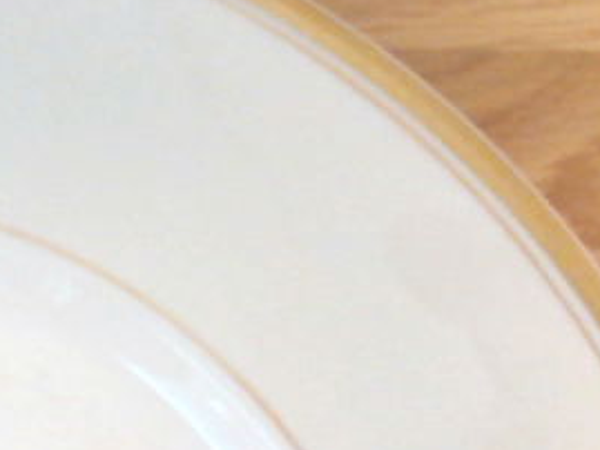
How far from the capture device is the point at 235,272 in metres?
0.173

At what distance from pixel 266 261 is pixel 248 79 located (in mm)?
23

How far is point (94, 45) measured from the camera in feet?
0.559

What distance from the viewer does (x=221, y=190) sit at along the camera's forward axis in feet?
0.565

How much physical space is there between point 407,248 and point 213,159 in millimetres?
27

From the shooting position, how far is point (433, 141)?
171mm

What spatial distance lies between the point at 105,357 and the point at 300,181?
1.43 inches

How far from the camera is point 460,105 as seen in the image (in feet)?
0.648

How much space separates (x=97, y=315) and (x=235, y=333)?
20 millimetres

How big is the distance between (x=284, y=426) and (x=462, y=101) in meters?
0.055

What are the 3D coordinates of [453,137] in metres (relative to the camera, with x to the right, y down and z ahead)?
(0.019, -0.011, 0.172)

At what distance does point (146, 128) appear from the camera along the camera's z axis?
0.563 feet

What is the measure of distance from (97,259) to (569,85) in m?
0.072

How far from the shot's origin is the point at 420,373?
17.1 cm

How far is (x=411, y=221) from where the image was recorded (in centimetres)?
17.1

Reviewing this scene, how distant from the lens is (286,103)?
171 mm

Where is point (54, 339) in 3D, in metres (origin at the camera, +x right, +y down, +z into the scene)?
(-0.033, 0.016, 0.181)

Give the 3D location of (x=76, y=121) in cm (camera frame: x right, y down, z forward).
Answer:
(-2.8, -1.3, 17.2)
